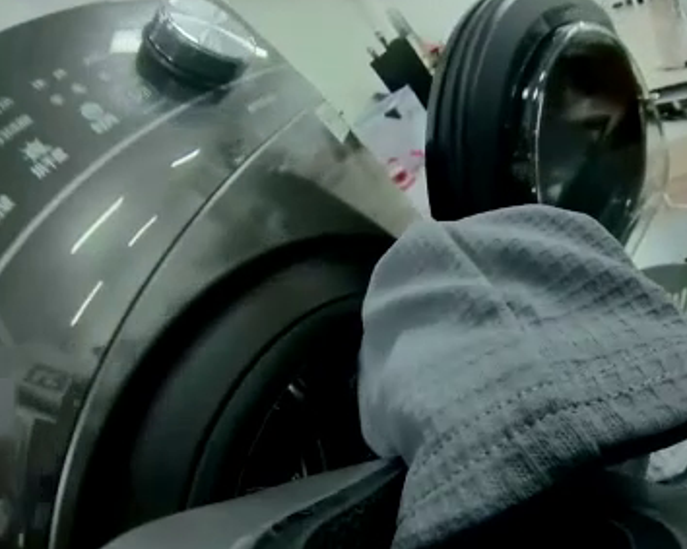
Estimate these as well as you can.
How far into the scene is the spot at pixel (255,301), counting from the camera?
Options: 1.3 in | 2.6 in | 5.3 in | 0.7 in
5.3 in
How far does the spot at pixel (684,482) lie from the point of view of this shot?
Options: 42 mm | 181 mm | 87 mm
181 mm
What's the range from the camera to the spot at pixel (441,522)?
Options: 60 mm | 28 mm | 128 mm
60 mm
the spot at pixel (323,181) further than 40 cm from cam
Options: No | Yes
No
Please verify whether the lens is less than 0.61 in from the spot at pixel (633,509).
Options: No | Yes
No
